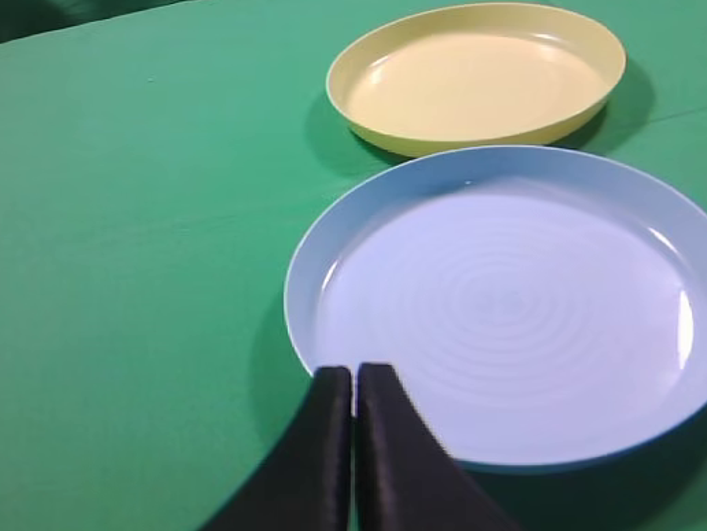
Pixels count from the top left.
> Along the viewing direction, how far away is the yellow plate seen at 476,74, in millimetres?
It's 497 millimetres away.
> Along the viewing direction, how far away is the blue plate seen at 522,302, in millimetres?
It's 323 millimetres away.
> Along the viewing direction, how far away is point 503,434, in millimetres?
It's 271 millimetres away.
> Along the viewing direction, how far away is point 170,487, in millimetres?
It's 281 millimetres away.
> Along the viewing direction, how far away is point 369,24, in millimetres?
It's 596 millimetres away.
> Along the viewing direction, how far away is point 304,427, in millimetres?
It's 94 millimetres away.
